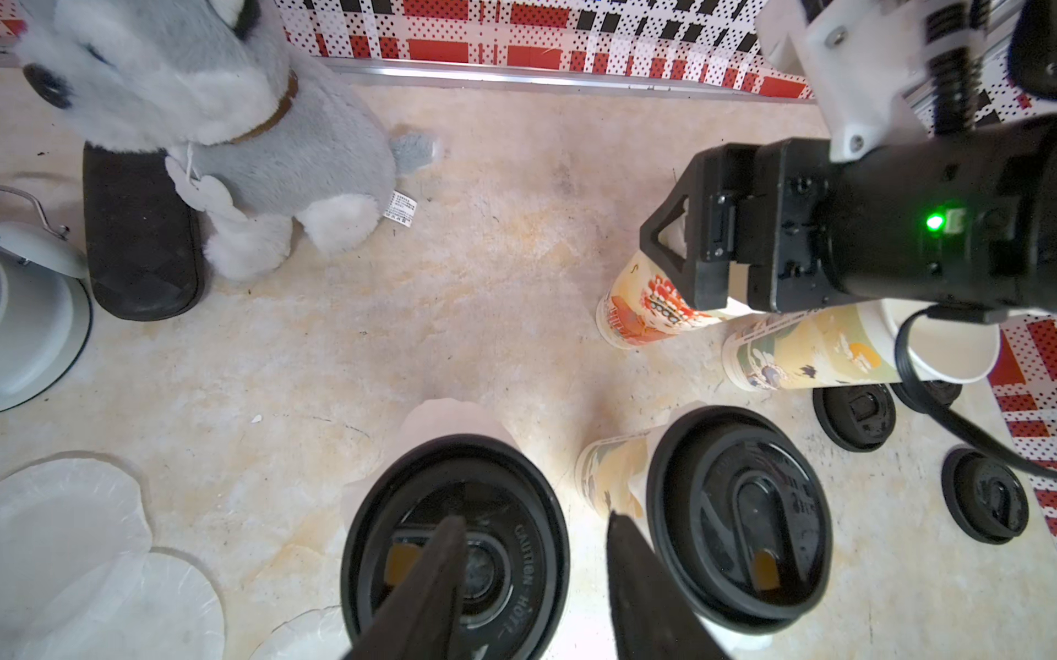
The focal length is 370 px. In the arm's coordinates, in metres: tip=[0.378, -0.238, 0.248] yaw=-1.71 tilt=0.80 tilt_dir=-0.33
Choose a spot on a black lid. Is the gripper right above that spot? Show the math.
Black lid: at (526, 560)
Where the gripper would land: (508, 509)
Gap right in the image ≈ 0.007 m
Gap up in the image ≈ -0.017 m
Image right, in the arm's axes = (cos(yaw), sin(yaw)) = (cos(-1.71), sin(-1.71)) = (-0.139, -0.990)
Image up, in the arm's axes = (-sin(yaw), cos(yaw)) = (0.990, -0.139)
Move = gap right × image right + gap up × image up = 0.007 × (-0.139, -0.990) + (-0.017) × (0.990, -0.139) = (-0.018, -0.005) m
Goal = tip + move = (0.378, -0.238) + (-0.018, -0.005) = (0.360, -0.243) m
Length of the move = √((-0.018)² + (-0.005)²) = 0.019 m
Lined up (within 0.02 m)? 0.019 < 0.02, so yes
